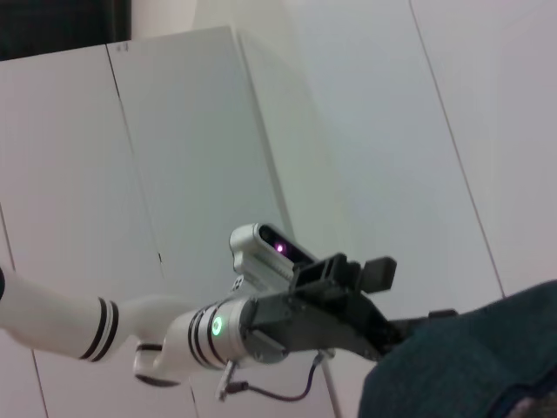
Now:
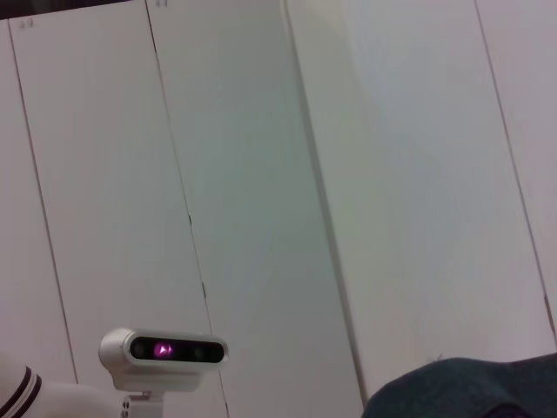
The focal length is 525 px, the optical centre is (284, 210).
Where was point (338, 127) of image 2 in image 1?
[300, 157]
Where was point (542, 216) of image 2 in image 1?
[492, 218]
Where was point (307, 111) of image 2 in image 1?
[269, 145]
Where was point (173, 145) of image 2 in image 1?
[141, 182]
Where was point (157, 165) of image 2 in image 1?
[125, 203]
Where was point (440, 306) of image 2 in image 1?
[408, 314]
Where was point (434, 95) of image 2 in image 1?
[390, 120]
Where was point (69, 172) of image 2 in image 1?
[36, 214]
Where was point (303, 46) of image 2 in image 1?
[262, 84]
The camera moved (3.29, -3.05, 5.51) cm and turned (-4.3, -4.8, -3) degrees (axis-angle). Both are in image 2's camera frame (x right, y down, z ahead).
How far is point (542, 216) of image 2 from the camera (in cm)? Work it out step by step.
Same point in image 1: (492, 218)
Lens distortion: small
With the camera's turn undone = (492, 218) rotated by (4.3, 4.8, 3) degrees = (545, 191)
Shift in y = 191 - 216 = -25 px
Pixels from centre = 191 - 210 = -19 px
Depth = (focal length · move down - pixels from centre · move ahead) / shift = (525 · (-3.05) - (-19) · 5.51) / (-25) = (-1601.25 - (-104.69)) / (-25) = -1496.56 / (-25) = 59.9 cm
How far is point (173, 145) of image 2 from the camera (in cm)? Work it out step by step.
Same point in image 1: (141, 182)
Lens distortion: small
With the camera's turn undone = (141, 182) rotated by (4.3, 4.8, 3) degrees = (189, 137)
Shift in x = 189 - 173 = 16 px
Pixels from centre = 189 - 284 = -95 px
Depth = (focal length · move right - pixels from centre · move ahead) / shift = (525 · 3.29 - (-95) · 5.51) / 16 = (1727.25 - (-523.45)) / 16 = 2250.7 / 16 = 140.7 cm
